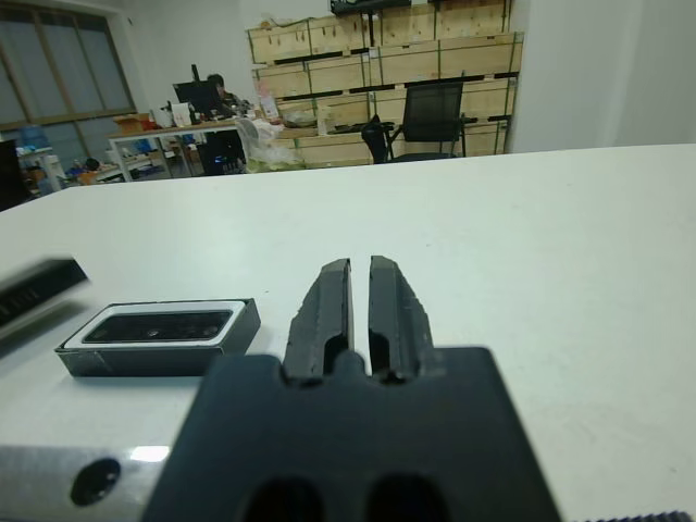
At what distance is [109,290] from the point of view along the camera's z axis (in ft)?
0.922

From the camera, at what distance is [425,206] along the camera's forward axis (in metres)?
0.397

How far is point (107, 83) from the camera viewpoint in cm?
379.7

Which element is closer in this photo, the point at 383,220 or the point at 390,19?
the point at 383,220

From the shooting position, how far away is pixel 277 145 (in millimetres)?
2427

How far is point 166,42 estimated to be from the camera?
3.381 m

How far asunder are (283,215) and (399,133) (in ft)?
6.920

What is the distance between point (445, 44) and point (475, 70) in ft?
0.884

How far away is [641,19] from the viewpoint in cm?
175.1

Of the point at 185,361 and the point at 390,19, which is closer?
the point at 185,361

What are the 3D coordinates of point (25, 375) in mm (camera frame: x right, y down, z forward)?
(-206, 59, 192)

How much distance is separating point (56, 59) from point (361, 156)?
3620mm

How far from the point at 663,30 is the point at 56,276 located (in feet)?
9.387

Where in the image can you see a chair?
(431, 114)

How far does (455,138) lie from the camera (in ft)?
6.926

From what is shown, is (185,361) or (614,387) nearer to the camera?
(614,387)

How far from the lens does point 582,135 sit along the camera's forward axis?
2.092 m

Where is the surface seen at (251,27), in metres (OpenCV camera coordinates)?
(-0.808, -1.892, 2.401)
